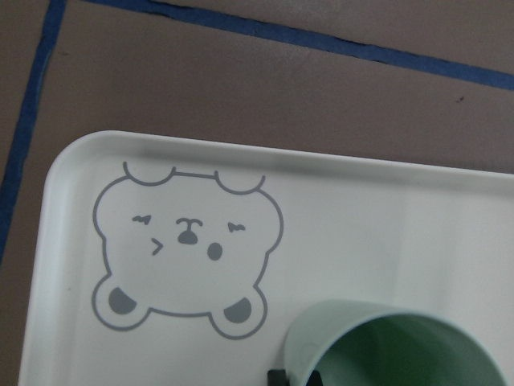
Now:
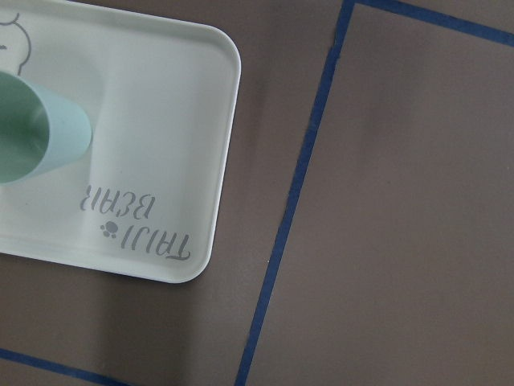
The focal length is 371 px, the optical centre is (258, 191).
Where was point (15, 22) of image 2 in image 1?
[259, 189]
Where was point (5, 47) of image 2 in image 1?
[243, 228]
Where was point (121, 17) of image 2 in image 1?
[420, 172]
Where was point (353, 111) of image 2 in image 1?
out of view
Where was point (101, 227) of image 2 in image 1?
out of view
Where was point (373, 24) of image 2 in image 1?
out of view
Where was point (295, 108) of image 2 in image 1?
out of view
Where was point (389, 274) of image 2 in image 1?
out of view
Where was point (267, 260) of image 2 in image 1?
out of view
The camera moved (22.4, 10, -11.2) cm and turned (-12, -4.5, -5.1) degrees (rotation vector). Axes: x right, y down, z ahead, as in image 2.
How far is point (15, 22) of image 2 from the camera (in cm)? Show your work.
In image 1: (259, 189)
Lens distortion: small
Corrected for the turn = (259, 189) rotated by (12, 4.5, 5.1) degrees = (292, 111)
Disparity in x = 292 - 15 = 277 px
Pixels from centre = 292 - 258 = 34 px
Depth = (focal length × move right - pixels from centre × move ahead) / disparity = (371 × 22.4 - 34 × (-11.2)) / 277 = (8310.4 - (-380.8)) / 277 = 8691.2 / 277 = 31.4 cm
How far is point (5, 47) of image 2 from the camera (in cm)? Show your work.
In image 1: (243, 228)
Lens distortion: small
Corrected for the turn = (243, 228) rotated by (12, 4.5, 5.1) degrees = (272, 150)
Disparity in x = 272 - 5 = 267 px
Pixels from centre = 272 - 258 = 14 px
Depth = (focal length × move right - pixels from centre × move ahead) / disparity = (371 × 22.4 - 14 × (-11.2)) / 267 = (8310.4 - (-156.8)) / 267 = 8467.2 / 267 = 31.7 cm
